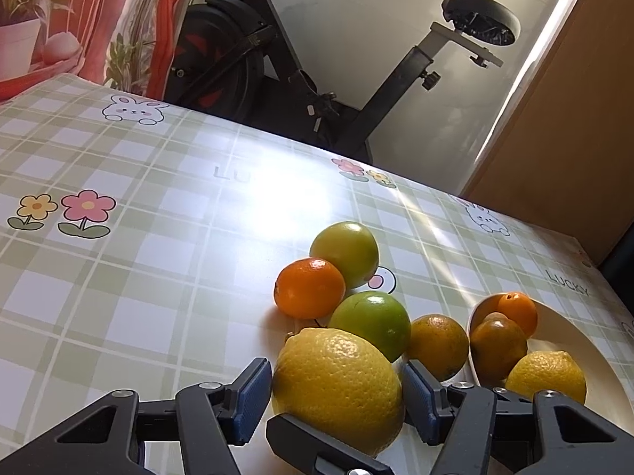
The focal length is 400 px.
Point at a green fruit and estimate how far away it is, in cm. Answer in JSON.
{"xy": [370, 324], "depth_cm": 21.0}
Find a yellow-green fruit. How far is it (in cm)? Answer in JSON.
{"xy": [344, 247], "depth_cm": 25.4}
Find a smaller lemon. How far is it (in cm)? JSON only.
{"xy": [546, 375], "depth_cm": 20.6}
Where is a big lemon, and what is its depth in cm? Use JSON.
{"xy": [338, 388], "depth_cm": 13.2}
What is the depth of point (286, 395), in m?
0.138
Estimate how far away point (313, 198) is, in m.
0.363
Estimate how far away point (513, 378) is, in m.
0.219
